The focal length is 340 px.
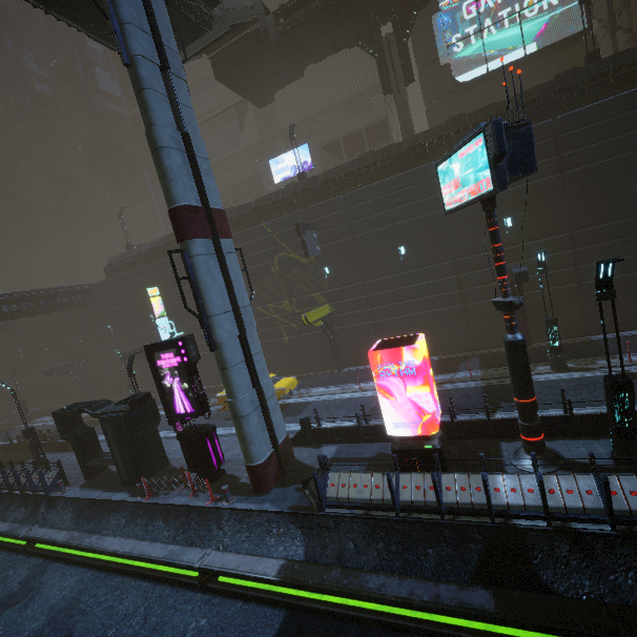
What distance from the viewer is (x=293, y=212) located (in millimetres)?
24171

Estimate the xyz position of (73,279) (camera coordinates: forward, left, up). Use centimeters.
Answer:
(5865, 4217, 674)

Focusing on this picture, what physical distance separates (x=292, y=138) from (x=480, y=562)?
27.4 meters

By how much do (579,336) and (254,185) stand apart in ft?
120

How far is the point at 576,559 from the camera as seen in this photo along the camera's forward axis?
730 cm

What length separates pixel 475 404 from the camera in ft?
47.4

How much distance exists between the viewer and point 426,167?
20205mm

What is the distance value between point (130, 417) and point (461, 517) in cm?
1342

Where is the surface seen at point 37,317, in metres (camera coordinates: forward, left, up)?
(39.07, 32.17, 0.03)

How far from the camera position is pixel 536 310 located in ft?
64.4

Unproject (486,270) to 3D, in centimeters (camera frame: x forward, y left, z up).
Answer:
(2007, -1009, 286)

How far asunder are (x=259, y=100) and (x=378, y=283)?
19298 mm

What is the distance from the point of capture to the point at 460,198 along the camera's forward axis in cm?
935

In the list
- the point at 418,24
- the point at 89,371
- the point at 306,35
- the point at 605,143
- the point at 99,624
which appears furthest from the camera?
the point at 89,371

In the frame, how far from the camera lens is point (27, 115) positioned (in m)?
50.4

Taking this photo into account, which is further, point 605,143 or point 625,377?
point 605,143

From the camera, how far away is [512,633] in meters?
6.60

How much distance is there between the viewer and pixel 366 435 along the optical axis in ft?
44.6

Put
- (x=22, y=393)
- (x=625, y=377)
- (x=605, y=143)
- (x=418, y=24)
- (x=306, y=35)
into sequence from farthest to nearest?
1. (x=22, y=393)
2. (x=418, y=24)
3. (x=306, y=35)
4. (x=605, y=143)
5. (x=625, y=377)

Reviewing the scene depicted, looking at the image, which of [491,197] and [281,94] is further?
[281,94]

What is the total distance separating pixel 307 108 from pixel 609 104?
2884cm

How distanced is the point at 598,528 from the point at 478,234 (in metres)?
16.3

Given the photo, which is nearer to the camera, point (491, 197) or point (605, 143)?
point (491, 197)
